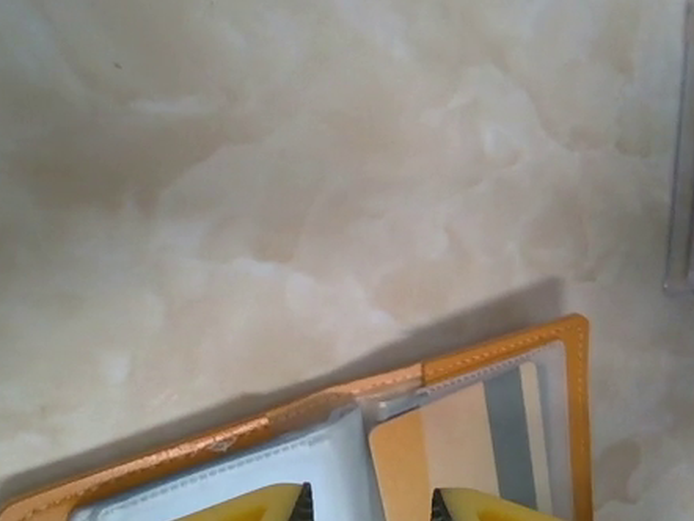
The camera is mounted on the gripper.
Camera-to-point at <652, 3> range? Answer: Roughly 20.3 centimetres.
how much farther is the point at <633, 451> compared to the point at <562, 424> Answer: Roughly 4.0 centimetres.
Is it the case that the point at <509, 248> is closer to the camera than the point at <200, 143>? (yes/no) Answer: No.
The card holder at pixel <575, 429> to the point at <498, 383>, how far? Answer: Roughly 4.0 centimetres.
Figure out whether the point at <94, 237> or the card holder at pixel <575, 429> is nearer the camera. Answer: The point at <94, 237>.
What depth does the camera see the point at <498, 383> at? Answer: Roughly 16.9 centimetres.
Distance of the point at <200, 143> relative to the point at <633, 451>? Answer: Roughly 19.0 centimetres.
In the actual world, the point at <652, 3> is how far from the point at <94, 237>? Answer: Roughly 18.8 centimetres.
